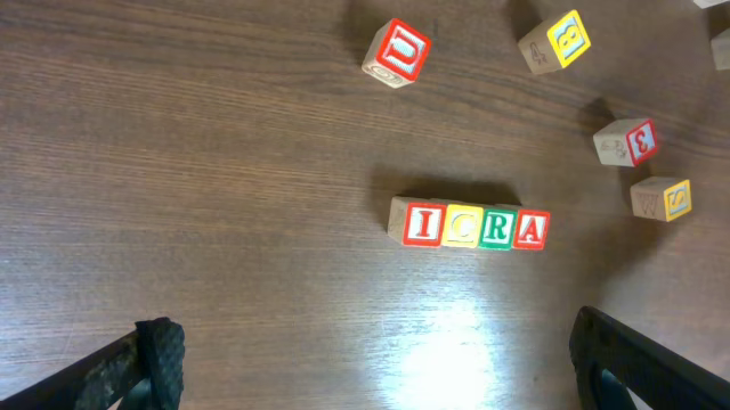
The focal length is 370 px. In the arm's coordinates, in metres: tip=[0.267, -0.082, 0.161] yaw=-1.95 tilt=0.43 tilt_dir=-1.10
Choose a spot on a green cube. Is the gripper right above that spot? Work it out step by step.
Green cube: pixel (500, 218)
Going straight down, the gripper lands at: (293, 220)
Error right in the image ≈ 0.147 m
Error up in the image ≈ 0.001 m
Image right, in the arm's axes = (cos(yaw), sin(yaw)) = (cos(-1.95), sin(-1.95)) = (-0.370, -0.929)
Image up, in the arm's axes = (-sin(yaw), cos(yaw)) = (0.929, -0.370)
Move = error right * image right + error up * image up = 0.147 * (-0.370, -0.929) + 0.001 * (0.929, -0.370) = (-0.053, -0.137) m
Target = tip + move = (0.267, -0.082) + (-0.053, -0.137) = (0.214, -0.219) m
Distance to move = sqrt((-0.053)^2 + (-0.137)^2) = 0.147 m
Lined up (within 0.02 m)? 0.147 >= 0.02, so no
